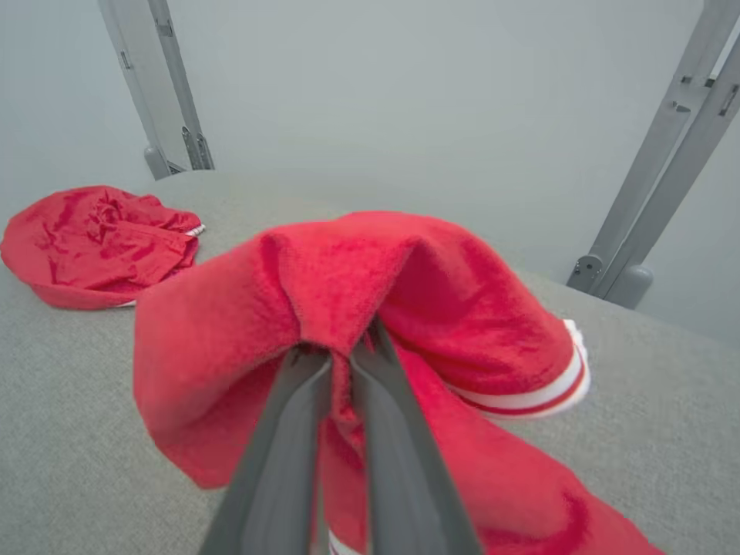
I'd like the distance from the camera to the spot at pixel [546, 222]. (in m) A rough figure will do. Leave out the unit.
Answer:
0.65
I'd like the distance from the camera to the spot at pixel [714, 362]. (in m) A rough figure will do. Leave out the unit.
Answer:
0.34
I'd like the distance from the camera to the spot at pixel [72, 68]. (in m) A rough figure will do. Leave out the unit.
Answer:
0.70
